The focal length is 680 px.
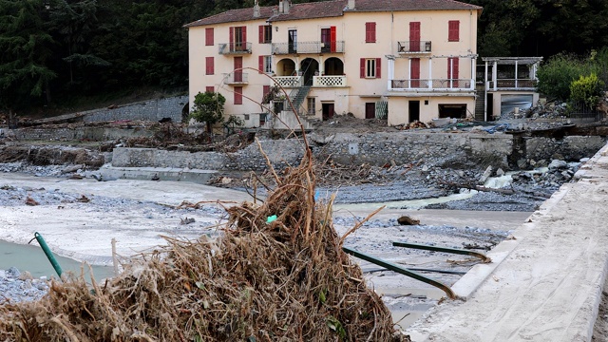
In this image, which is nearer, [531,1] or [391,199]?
[391,199]

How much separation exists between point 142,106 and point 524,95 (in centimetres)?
2873

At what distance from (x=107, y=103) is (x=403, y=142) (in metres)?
33.2

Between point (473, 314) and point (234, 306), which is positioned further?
point (473, 314)

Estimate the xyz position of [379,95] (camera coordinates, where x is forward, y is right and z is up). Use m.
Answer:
(40.19, 4.44, 4.44)

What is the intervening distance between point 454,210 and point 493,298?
53.1ft

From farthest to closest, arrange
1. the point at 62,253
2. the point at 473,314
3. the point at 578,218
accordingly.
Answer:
the point at 62,253
the point at 578,218
the point at 473,314

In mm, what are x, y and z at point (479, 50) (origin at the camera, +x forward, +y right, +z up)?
(44344, 11359, 7788)

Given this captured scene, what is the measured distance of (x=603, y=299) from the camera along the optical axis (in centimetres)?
702

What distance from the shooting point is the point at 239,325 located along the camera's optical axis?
4016 mm

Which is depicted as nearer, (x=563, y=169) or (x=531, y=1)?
(x=563, y=169)

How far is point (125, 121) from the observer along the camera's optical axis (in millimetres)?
50469

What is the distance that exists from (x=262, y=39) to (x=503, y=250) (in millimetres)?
36840

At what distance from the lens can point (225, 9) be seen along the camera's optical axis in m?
52.5

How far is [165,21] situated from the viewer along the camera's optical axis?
56250 mm

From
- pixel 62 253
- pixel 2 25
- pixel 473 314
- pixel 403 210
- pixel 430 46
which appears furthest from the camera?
pixel 2 25

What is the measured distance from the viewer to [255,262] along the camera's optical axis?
4.30 m

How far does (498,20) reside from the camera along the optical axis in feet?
150

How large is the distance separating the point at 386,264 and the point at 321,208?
1097mm

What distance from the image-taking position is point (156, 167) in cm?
3406

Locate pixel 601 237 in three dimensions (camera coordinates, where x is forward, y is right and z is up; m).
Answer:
(9.34, 4.06, -0.91)

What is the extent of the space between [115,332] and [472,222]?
57.1 feet

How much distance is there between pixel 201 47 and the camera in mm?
45781
